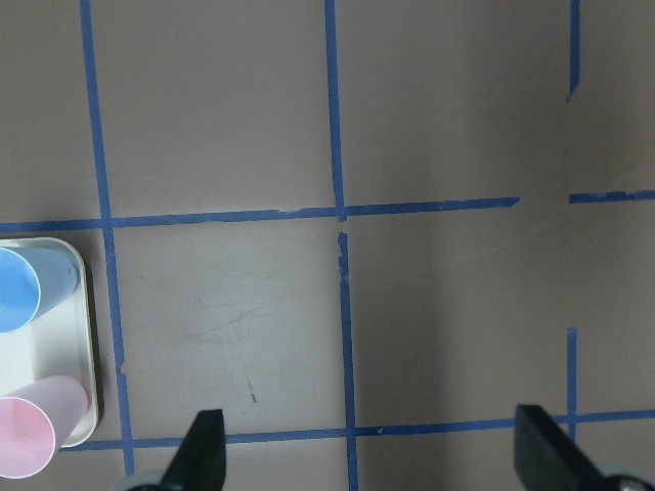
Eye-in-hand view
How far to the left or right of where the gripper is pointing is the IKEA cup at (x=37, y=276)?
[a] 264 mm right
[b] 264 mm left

[b] 264 mm left

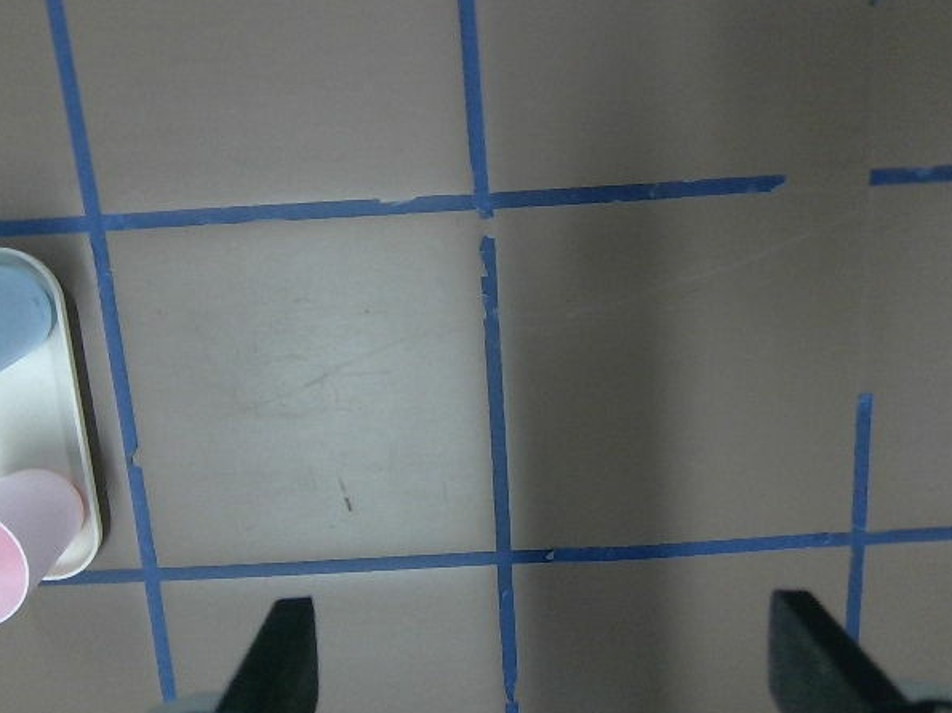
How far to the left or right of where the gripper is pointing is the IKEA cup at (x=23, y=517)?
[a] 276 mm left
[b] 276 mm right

[a] 276 mm left

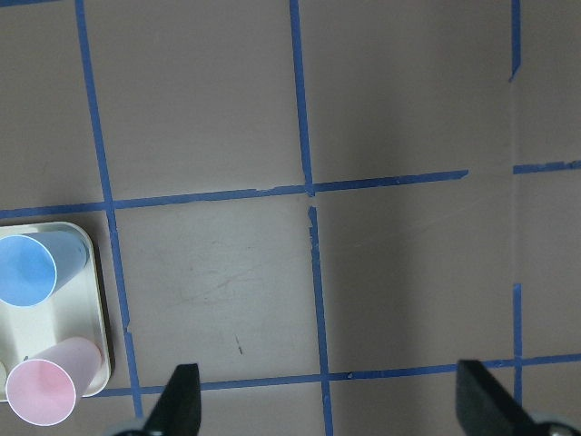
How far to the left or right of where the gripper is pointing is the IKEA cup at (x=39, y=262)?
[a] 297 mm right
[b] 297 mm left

[b] 297 mm left

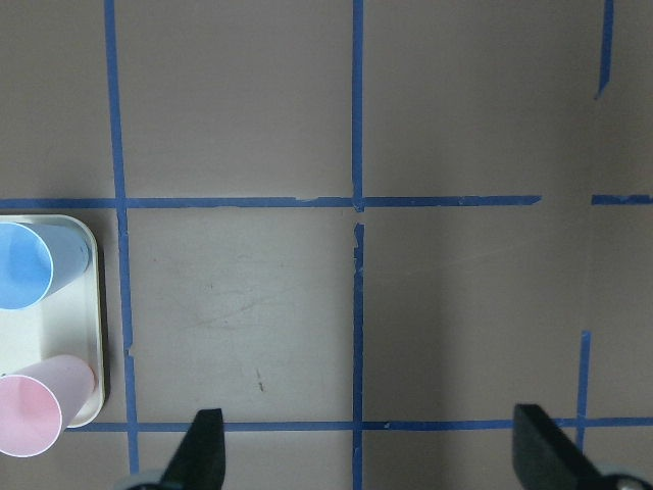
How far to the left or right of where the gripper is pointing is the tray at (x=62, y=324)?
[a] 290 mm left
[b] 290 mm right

[a] 290 mm left

